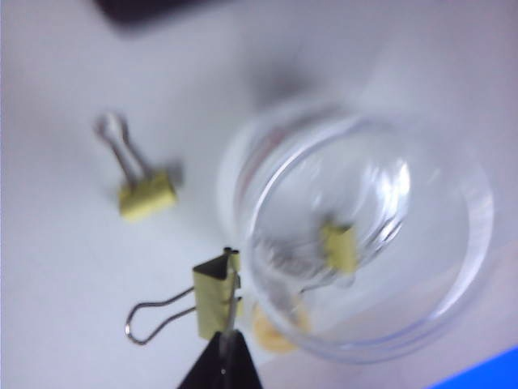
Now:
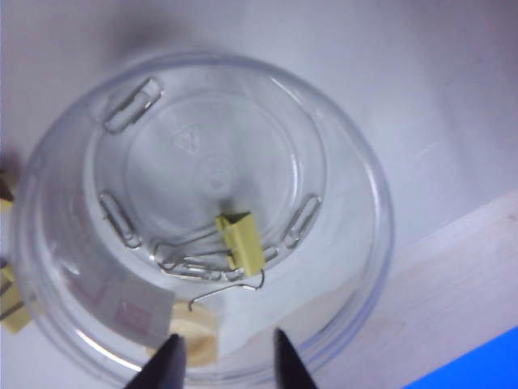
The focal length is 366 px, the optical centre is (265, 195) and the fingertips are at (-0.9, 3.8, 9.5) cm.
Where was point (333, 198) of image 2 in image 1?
[404, 224]
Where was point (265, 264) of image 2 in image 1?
[356, 266]
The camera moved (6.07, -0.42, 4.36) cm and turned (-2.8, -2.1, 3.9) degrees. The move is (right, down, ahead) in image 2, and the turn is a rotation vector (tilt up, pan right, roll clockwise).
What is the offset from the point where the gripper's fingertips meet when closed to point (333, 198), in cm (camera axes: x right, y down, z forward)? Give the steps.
In image 1: (404, 224)
Lens distortion: small
Corrected for the turn = (404, 224) rotated by (2.8, 2.1, -3.9) degrees = (420, 196)
Parallax in x = 420 − 333 = 87 px
Pixels from centre = 420 − 265 = 155 px
Depth = (focal length × move right − pixels from centre × move ahead) / parallax = (366 × 6.07 − 155 × 4.36) / 87 = (2221.62 − 675.8) / 87 = 1545.82 / 87 = 17.8 cm
Right of the camera = (x − centre x) × depth / focal length = (333 − 265) × 17.8 / 366 = 3.3 cm
Down from the camera = (y − centre y) × depth / focal length = (198 − 195) × 17.8 / 366 = 0.1 cm
From the fingertips = (right, down, depth) − fingertips = (3.3, 0.1, 17.8) − (-0.9, 3.8, 9.5) = (4.2, -3.7, 8.3) cm
Between the fingers? no
